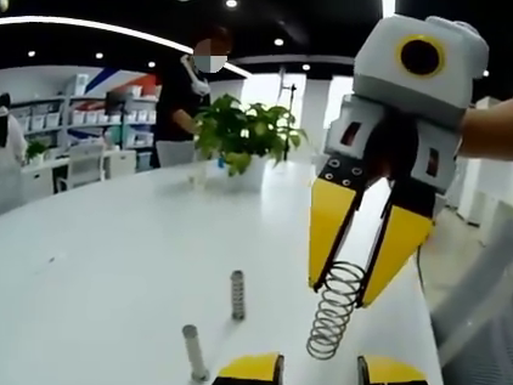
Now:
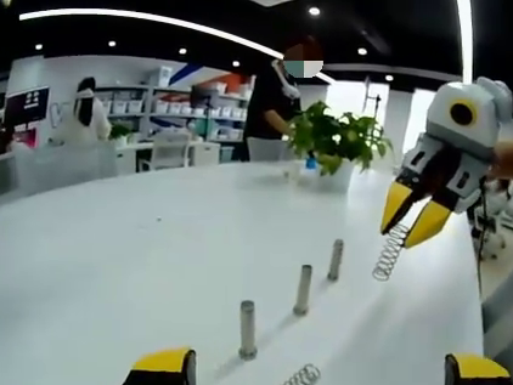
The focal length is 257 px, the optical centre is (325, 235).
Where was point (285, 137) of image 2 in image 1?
[196, 138]
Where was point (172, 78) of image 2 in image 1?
[88, 85]
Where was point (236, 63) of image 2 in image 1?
[151, 64]
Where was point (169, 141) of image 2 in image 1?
[85, 154]
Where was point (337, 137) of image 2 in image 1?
[245, 132]
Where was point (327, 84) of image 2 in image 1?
[243, 78]
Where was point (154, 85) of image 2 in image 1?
[71, 95]
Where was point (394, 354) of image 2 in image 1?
out of view
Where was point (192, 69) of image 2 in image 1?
[109, 74]
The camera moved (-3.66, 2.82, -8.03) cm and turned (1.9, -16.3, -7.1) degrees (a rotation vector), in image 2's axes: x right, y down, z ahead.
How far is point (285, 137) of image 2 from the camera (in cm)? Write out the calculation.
In image 1: (196, 138)
Lens distortion: too large to triangulate
Depth by eye ≈ 149.6 cm
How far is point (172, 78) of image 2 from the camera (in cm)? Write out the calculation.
In image 1: (88, 85)
Lens distortion: too large to triangulate
Depth by eye ≈ 374.6 cm
